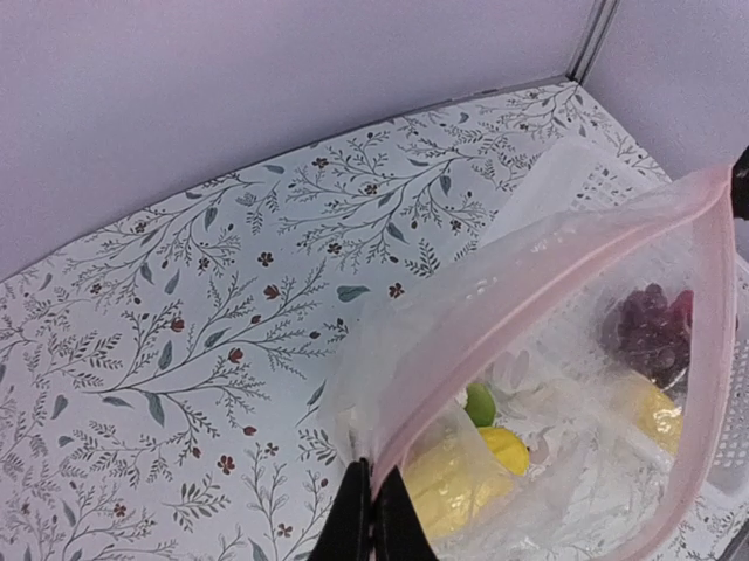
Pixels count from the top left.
[request] Is the white basket at (589, 178) less than 70 cm from where the fingers end? Write 1 for yes and 0 for no.
[reply] 1
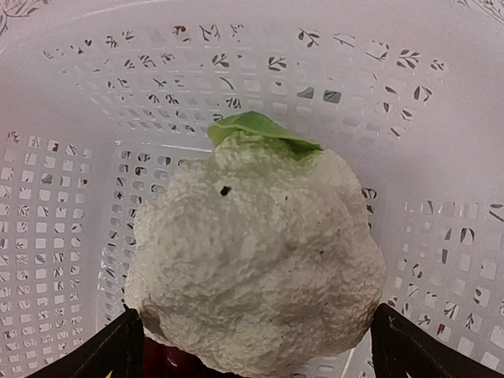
[request] Is the white cauliflower at (256, 276) less than 6.6 cm from where the fingers end? Write 1 for yes and 0 for no.
[reply] 1
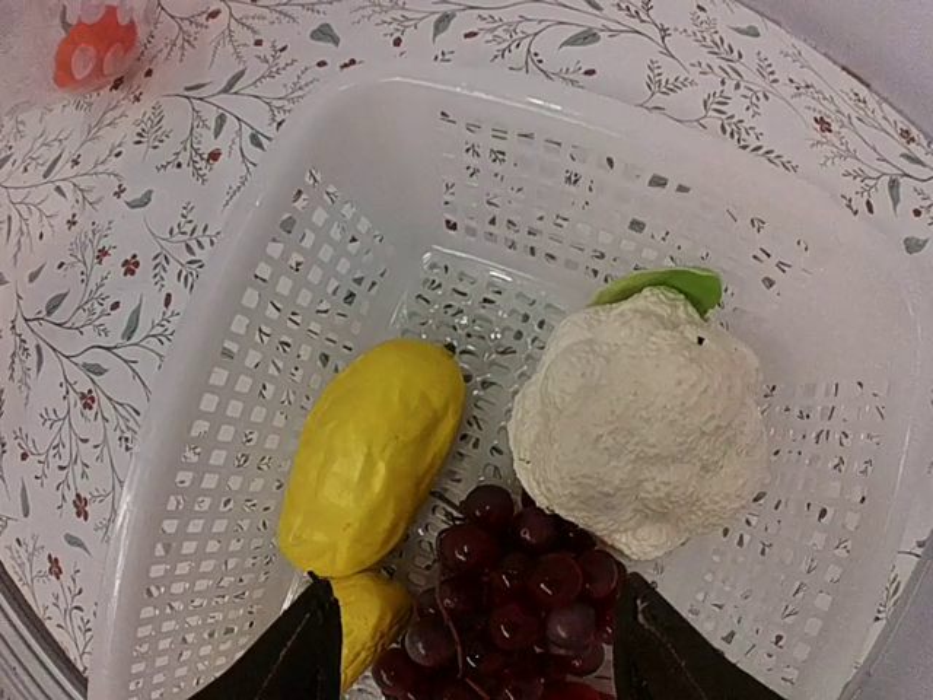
[request] Is the white cauliflower at (636, 426) less than 20 cm from where the fingers end? Write 1 for yes and 0 for no.
[reply] 1
